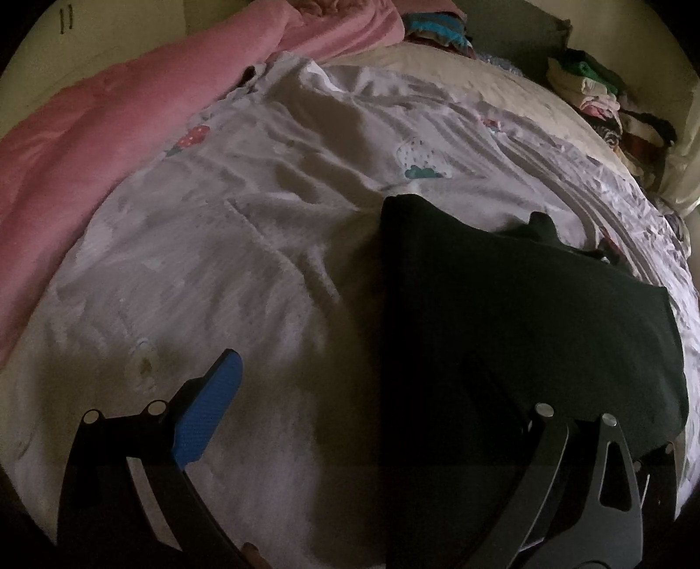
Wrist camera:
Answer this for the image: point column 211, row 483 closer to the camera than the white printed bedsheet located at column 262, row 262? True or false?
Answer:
true
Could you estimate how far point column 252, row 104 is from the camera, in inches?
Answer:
12.4 inches
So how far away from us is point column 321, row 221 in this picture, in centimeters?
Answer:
17.1 centimeters
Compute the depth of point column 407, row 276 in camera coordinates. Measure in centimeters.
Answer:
14.2 centimeters
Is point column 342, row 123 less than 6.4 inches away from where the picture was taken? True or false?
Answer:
false
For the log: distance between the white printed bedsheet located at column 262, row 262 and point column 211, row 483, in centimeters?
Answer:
13.5 centimeters
